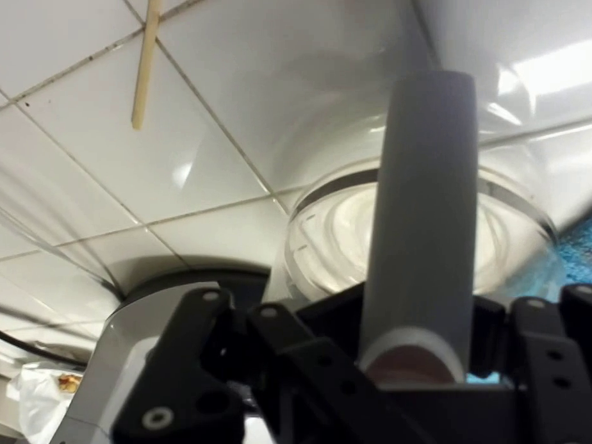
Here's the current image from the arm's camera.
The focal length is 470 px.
Q: Answer this for the image: the spot at (186,132) closer to the camera than the spot at (129,249)?
(1) Yes
(2) No
A: 1
Q: what's the real distance the spot at (460,14) to the spot at (208,185)
(1) 7 in
(2) 4 in
A: 1
Q: What's the camera's distance to the spot at (154,88)?
(1) 5 in
(2) 18 in
(3) 36 in
(4) 9 in
A: 4
Q: what depth is the spot at (208,185) at
(1) 21 in
(2) 11 in
A: 2
Q: How far back from the lens is the spot at (460,14)?
(1) 13 in
(2) 7 in
A: 2
Q: The spot at (40,273) and the spot at (108,180): which of them is farther from the lens?
(1) the spot at (40,273)
(2) the spot at (108,180)
A: 1
Q: So how far is the spot at (129,249) from the spot at (154,88)?
(1) 7 in
(2) 3 in
A: 1
